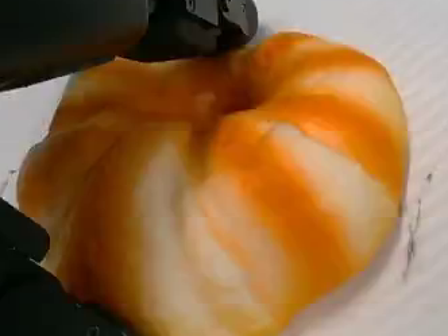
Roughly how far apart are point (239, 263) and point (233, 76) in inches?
2.33

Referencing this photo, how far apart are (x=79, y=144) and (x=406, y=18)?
0.11 metres

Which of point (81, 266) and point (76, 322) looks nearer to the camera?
point (76, 322)

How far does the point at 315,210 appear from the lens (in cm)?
12.3

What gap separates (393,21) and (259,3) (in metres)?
0.05

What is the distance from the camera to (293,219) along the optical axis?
0.402 ft

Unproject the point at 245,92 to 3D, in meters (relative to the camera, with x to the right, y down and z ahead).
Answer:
(0.006, -0.021, 0.153)

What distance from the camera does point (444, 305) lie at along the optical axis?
0.14m

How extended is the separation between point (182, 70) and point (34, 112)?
0.278ft

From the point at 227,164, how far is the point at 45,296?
0.05m

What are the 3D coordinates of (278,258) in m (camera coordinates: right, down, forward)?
(0.012, 0.020, 0.122)

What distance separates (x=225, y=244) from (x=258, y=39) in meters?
0.09

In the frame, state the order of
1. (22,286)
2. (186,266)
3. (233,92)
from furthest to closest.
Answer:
(233,92) → (186,266) → (22,286)

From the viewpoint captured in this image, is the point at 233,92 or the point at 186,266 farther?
the point at 233,92

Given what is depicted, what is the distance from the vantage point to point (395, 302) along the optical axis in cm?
13.8

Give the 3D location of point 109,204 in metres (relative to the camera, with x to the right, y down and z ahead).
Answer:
(-0.027, 0.009, 0.123)

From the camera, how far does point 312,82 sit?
0.14 metres

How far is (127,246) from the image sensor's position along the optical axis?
11.9 cm

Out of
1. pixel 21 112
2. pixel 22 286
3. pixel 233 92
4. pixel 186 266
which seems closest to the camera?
pixel 22 286

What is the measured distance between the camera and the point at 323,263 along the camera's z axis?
12.5 cm

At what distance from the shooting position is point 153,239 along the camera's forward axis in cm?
11.9

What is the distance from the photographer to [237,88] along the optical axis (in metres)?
0.15

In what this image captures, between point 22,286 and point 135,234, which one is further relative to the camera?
point 135,234
